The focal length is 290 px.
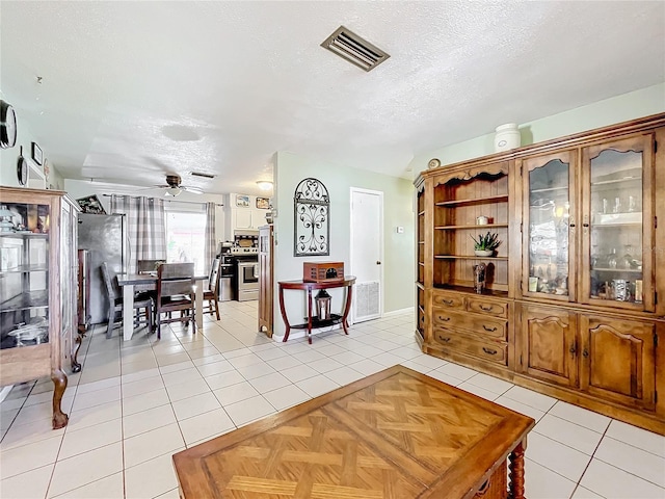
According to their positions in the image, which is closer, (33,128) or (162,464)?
(162,464)

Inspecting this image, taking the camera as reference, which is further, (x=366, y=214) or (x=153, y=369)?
(x=366, y=214)

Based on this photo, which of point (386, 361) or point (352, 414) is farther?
point (386, 361)

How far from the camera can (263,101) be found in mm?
2627

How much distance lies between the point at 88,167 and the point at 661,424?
7217 mm

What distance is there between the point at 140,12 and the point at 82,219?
14.0ft

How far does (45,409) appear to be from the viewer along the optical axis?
2359 mm

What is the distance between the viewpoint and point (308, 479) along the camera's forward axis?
1005mm

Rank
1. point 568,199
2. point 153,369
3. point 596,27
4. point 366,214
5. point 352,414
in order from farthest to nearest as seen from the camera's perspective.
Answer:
point 366,214, point 153,369, point 568,199, point 596,27, point 352,414

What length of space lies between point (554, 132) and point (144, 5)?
11.5 ft

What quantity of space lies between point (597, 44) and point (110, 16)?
2945mm

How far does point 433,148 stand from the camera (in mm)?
3924

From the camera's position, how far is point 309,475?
1.02 m

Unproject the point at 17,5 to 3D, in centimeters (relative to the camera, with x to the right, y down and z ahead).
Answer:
(-166, -128, 154)

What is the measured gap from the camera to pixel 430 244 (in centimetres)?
350

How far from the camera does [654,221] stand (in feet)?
6.86

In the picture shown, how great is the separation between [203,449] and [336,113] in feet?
9.16

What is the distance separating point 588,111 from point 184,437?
430cm

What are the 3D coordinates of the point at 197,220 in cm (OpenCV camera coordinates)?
(-327, -69, 714)

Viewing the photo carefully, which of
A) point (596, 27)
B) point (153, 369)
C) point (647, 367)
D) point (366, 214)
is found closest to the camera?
point (596, 27)

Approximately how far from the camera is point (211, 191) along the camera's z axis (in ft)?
22.5

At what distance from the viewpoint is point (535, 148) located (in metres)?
2.63

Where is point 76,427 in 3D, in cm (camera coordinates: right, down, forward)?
(-184, 128, 212)
